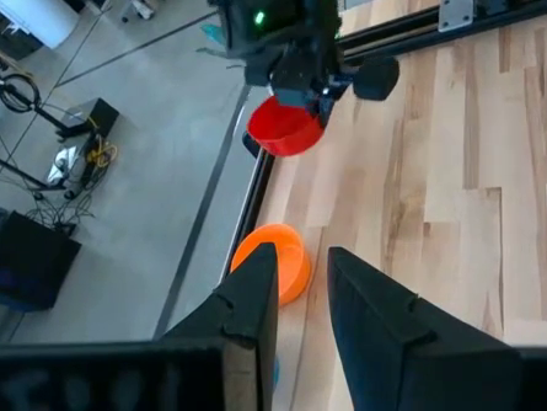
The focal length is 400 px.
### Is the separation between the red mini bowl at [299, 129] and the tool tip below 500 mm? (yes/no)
Yes.

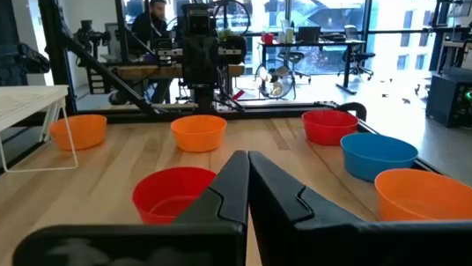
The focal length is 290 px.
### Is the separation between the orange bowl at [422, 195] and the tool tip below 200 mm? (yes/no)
No.

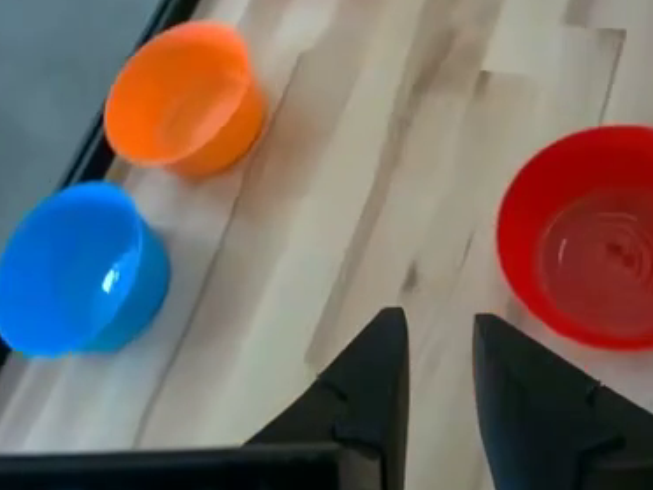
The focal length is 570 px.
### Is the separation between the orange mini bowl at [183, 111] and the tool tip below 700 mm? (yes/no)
Yes.

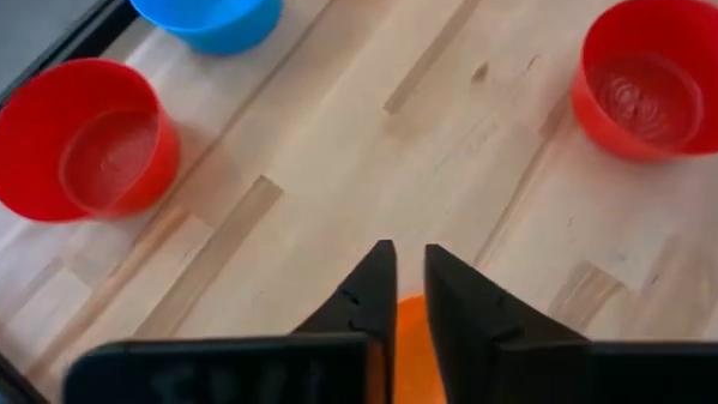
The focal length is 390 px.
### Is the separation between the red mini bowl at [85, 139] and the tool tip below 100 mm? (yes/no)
No.

